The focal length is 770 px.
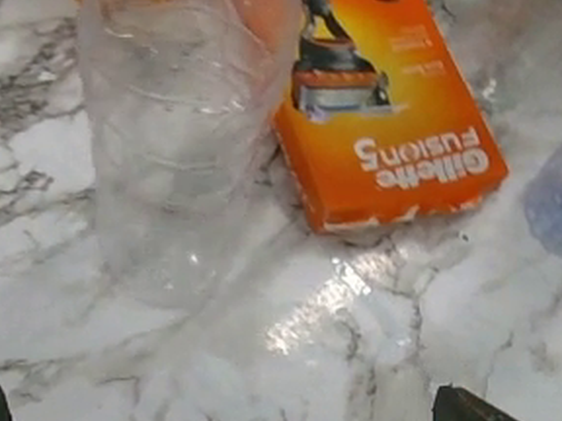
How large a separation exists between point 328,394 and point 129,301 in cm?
9.8

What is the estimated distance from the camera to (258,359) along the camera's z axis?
0.335 metres

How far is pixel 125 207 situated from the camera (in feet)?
0.912

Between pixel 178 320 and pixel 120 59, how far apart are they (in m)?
0.158

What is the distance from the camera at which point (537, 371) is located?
1.190 feet

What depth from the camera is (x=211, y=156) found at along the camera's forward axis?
0.234 metres

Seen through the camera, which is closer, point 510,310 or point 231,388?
point 231,388

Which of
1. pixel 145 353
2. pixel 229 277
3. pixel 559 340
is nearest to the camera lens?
pixel 145 353

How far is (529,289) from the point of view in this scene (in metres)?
0.383

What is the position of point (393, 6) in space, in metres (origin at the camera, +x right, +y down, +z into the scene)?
(0.058, -0.105, 0.418)

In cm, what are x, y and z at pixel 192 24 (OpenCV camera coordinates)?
(-2.2, -4.5, 19.4)

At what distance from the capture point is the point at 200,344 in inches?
13.09

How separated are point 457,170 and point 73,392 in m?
0.208

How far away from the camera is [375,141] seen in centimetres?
37.9

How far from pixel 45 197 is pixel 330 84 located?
0.149 meters

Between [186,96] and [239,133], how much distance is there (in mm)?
25

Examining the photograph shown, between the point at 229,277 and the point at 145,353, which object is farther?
the point at 229,277

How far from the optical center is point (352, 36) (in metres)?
0.405

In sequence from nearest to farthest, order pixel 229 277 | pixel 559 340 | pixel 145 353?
pixel 145 353 < pixel 229 277 < pixel 559 340

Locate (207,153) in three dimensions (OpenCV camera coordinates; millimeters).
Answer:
(-22, -17, 232)

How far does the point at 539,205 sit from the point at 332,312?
12.3 centimetres

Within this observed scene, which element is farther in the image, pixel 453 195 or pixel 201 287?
pixel 453 195

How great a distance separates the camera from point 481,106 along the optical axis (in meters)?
0.431
